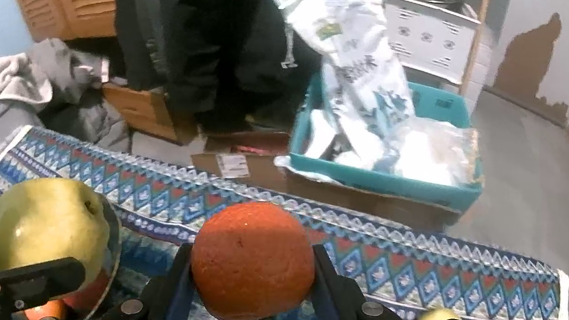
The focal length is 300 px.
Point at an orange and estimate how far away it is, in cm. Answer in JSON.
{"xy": [251, 254], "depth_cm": 9.1}
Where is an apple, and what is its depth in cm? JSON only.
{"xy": [44, 219], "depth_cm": 11.4}
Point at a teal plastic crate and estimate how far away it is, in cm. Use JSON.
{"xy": [432, 103], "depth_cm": 54.7}
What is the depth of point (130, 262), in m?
0.36
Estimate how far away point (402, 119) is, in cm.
44.6
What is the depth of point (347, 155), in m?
0.51
